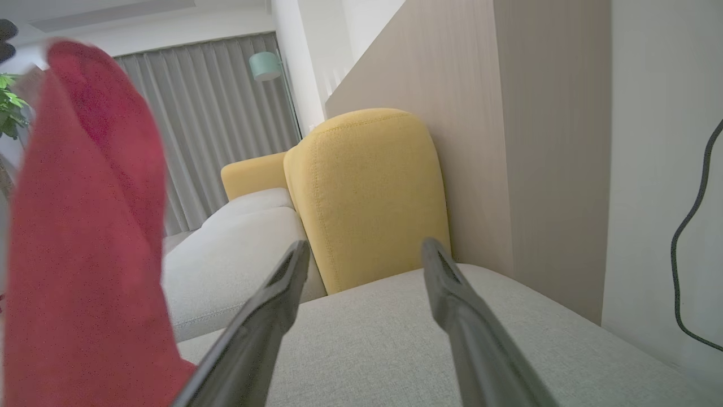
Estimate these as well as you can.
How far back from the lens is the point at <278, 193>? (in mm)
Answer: Looks like 2236 millimeters.
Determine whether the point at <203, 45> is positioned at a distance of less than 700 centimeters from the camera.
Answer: Yes.
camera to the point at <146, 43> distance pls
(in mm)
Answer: 2930 millimeters, roughly.
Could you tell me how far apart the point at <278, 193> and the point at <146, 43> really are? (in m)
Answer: Close to 2.523 meters.
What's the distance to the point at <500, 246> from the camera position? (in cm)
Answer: Roughly 53.3 centimeters from the viewpoint.
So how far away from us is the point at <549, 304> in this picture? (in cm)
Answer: 36.5 centimeters from the camera.
